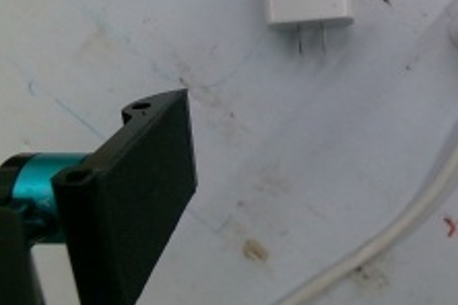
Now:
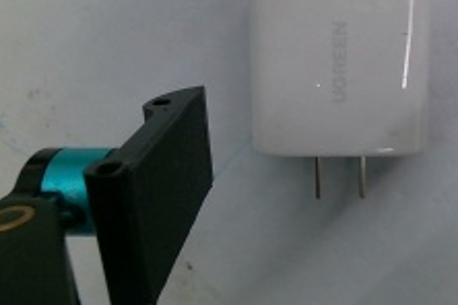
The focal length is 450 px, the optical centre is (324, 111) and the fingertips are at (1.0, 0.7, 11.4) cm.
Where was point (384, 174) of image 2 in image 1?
[340, 49]
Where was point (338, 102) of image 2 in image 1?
out of view
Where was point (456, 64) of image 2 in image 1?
out of view
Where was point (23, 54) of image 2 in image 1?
[142, 0]
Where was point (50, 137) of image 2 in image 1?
[155, 44]
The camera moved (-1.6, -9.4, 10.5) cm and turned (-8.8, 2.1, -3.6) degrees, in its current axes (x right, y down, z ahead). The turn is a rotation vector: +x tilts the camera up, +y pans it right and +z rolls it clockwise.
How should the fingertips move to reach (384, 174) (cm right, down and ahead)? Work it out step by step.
Match in image 1: (340, 49)
Lens distortion: small
Without the rotation = (340, 49) rotated by (8.8, -2.1, 3.6) degrees = (330, -23)
Parallax in y = -23 - 174 = -197 px
Pixels from centre = -23 - 111 = -134 px
Depth = (focal length × move down - pixels from centre × move ahead) / parallax = (450 × (-9.4) - (-134) × 10.5) / (-197) = (-4230 - (-1407)) / (-197) = -2823 / (-197) = 14.3 cm
Right of the camera = (x - centre x) × depth / focal length = (384 - 324) × 14.3 / 450 = 1.9 cm
Down from the camera = (y - centre y) × depth / focal length = (174 - 111) × 14.3 / 450 = 2.0 cm
From the fingertips = (right, down, depth) - fingertips = (1.9, 2.0, 14.3) - (1.0, 0.7, 11.4) = (0.9, 1.3, 2.9) cm
Would closing now pinch that exact spot? no
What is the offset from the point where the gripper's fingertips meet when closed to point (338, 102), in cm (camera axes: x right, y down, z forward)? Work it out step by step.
Match in image 1: out of view, so can't triangulate
Depth by eye ≈ 11.3 cm
Right of the camera = (x - centre x) × depth / focal length = (338 - 324) × 11.3 / 450 = 0.4 cm
Down from the camera = (y - centre y) × depth / focal length = (102 - 111) × 11.3 / 450 = -0.2 cm
From the fingertips = (right, down, depth) - fingertips = (0.4, -0.2, 11.3) - (1.0, 0.7, 11.4) = (-0.6, -0.9, -0.1) cm
Would closing now pinch that exact spot? yes
